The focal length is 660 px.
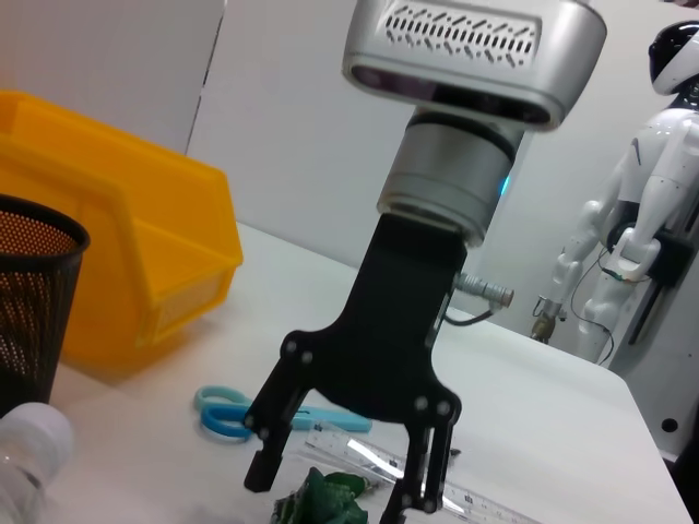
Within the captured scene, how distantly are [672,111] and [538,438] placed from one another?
1641 millimetres

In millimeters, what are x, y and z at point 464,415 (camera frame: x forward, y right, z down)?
(534, 99, 121)

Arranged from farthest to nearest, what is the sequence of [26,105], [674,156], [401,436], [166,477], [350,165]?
[674,156]
[350,165]
[26,105]
[401,436]
[166,477]

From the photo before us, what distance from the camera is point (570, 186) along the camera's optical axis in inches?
96.93

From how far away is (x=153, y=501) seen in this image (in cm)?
32.1

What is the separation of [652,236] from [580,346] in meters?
0.347

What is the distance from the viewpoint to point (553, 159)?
8.068 feet

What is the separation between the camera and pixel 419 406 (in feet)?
0.954

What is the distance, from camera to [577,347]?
185.0 cm

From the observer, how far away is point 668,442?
1957 millimetres

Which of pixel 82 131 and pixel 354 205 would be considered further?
pixel 354 205

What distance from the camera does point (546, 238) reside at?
2.517 metres

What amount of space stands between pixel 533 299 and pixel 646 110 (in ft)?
2.560

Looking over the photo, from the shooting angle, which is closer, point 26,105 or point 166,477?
point 166,477

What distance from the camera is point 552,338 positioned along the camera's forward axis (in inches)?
96.20

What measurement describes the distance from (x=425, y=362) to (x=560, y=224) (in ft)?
7.689

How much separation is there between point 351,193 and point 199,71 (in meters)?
0.235

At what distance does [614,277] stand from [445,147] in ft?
5.304

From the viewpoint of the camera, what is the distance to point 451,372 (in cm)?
61.1

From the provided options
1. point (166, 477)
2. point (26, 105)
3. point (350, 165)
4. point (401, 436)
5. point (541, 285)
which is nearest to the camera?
point (166, 477)

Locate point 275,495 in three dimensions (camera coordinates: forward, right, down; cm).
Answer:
(35.7, -3.5, 12.3)

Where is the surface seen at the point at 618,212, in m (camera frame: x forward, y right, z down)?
(2.017, 0.833, -0.158)

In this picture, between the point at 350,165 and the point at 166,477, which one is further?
the point at 350,165
